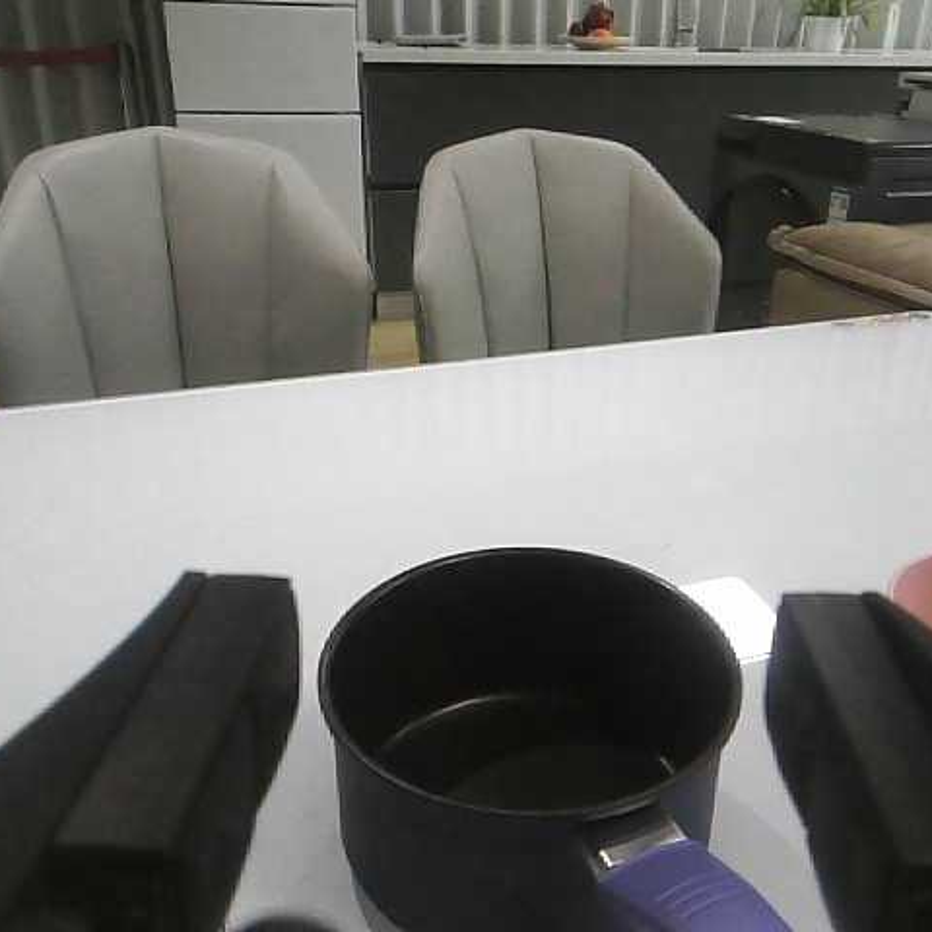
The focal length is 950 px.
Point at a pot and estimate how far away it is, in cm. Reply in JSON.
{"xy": [529, 703], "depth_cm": 47.8}
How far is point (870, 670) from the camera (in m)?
0.094
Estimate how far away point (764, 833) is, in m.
0.412
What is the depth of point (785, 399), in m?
0.873
